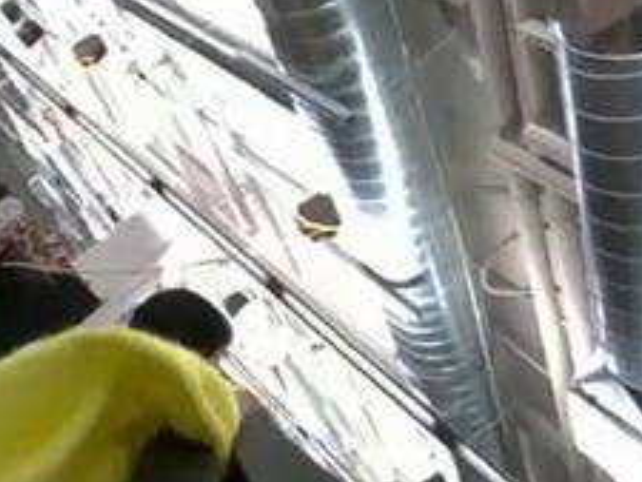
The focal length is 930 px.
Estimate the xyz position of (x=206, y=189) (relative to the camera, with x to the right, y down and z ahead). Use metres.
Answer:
(-0.667, -0.295, 5.360)

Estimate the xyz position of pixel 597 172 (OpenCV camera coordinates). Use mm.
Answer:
(622, -153, 2378)

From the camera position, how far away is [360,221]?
169.15 inches

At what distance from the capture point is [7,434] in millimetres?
98

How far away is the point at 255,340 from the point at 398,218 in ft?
4.570

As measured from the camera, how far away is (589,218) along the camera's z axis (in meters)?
2.553

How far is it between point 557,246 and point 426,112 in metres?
0.734

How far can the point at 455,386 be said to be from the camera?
477.9 centimetres

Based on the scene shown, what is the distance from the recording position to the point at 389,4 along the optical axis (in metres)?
3.619

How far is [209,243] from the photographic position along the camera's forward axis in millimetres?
5300

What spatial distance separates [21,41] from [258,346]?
2.264 meters

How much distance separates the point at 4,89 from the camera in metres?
5.258

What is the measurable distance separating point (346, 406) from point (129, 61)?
2343 mm

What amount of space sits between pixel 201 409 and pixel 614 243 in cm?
258.2

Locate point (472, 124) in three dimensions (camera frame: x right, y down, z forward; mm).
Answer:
(553, -445, 3850)

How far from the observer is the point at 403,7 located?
3.694 m

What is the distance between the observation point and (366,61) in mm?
3652
